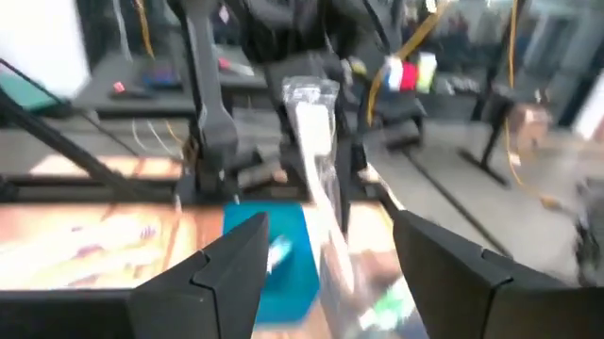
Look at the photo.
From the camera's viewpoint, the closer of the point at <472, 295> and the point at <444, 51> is the point at <472, 295>.
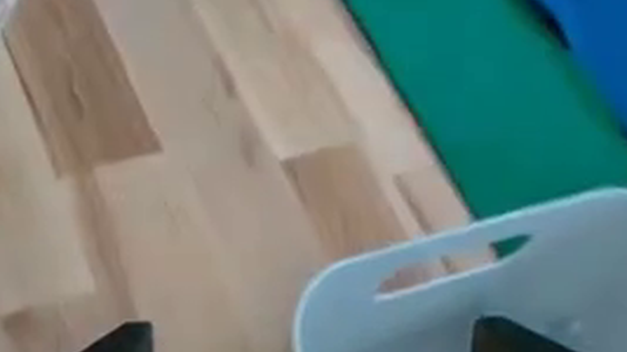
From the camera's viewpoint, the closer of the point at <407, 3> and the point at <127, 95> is the point at <127, 95>.
